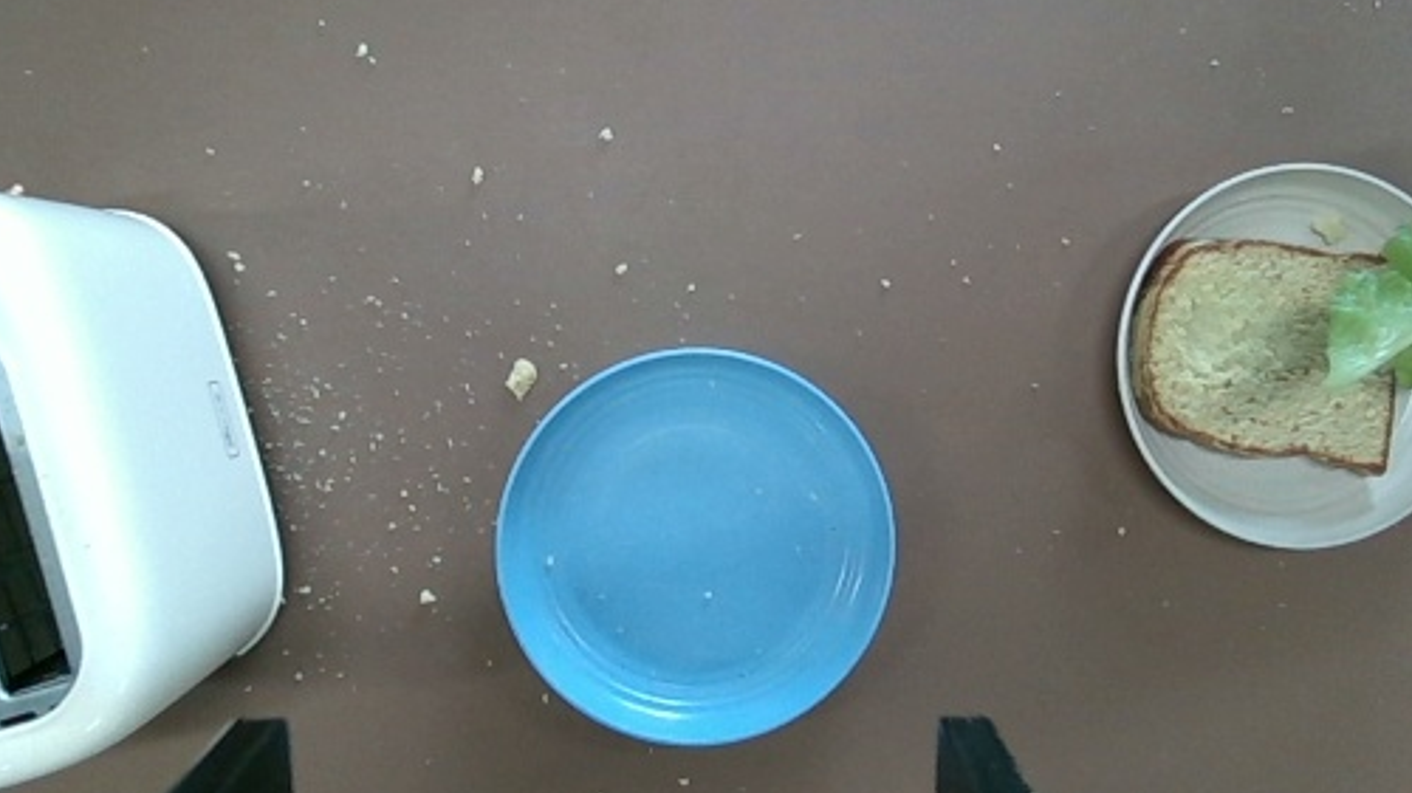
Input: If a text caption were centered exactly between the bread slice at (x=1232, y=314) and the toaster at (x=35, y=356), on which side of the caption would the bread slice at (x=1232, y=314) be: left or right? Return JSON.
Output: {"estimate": "right"}
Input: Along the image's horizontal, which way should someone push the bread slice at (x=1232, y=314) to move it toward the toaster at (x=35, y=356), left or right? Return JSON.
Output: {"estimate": "left"}
